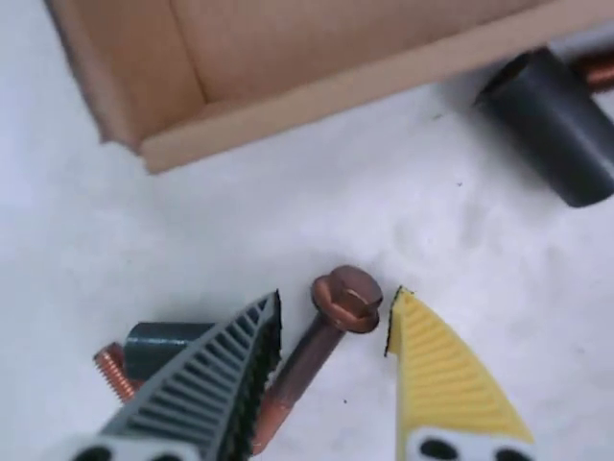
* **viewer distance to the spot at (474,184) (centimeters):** 13.5
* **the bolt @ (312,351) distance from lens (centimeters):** 14.6
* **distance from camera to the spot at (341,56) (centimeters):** 12.6
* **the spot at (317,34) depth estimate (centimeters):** 12.5
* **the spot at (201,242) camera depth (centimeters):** 15.0
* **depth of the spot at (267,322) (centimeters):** 11.7
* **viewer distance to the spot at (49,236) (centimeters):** 15.5
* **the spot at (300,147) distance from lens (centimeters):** 13.8
